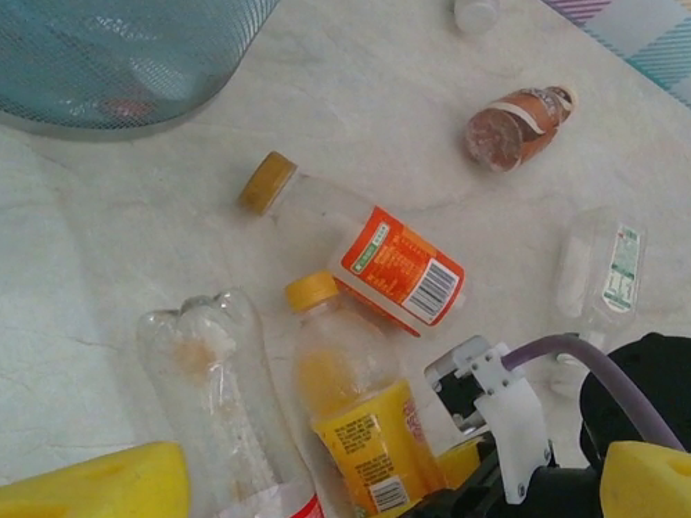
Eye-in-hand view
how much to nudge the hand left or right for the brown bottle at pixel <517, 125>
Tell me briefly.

About 101 millimetres to the right, I think.

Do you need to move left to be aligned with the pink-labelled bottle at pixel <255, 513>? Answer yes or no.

Yes

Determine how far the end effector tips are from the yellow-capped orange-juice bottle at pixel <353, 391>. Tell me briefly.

237 millimetres away.

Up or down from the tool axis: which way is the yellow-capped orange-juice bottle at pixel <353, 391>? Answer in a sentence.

Shift down.

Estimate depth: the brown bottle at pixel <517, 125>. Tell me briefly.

Estimated at 436 millimetres.

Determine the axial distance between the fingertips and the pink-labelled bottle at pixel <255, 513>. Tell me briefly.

Around 117 millimetres to go.

